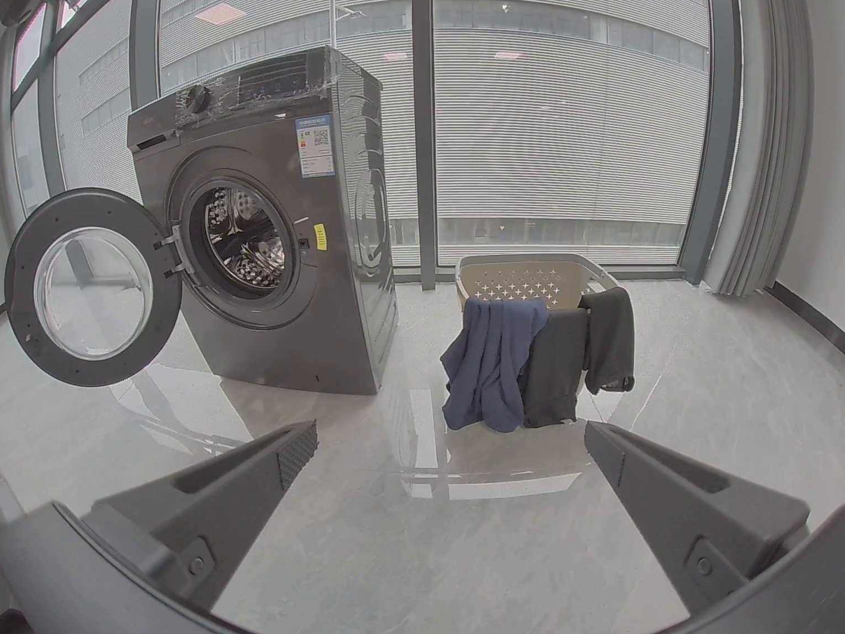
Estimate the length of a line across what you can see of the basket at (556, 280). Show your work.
Physical span ≈ 41.4 cm
Edges: (456, 283), (614, 279)
Apparent span = √((614 − 456)² + (283 − 279)²) = 158 px
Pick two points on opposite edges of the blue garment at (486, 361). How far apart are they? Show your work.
Physical span ≈ 16.1 cm
Edges: (445, 351), (520, 369)
Apparent span = √((520 − 445)² + (369 − 351)²) = 77 px
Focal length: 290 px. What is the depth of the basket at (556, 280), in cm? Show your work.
Distance from the camera = focal length × physical span / apparent span = 290 × 41.4 / 158 = 76.0 cm
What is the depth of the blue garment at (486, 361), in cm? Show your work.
Distance from the camera = focal length × physical span / apparent span = 290 × 16.1 / 77 = 60.6 cm
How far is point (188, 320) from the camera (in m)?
0.681
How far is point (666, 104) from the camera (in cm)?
105.0
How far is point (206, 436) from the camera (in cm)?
59.9
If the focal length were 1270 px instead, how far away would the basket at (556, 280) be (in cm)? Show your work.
Distance from the camera = focal length × physical span / apparent span = 1270 × 41.4 / 158 = 332.8 cm
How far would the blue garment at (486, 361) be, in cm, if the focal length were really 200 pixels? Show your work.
Distance from the camera = focal length × physical span / apparent span = 200 × 16.1 / 77 = 41.8 cm
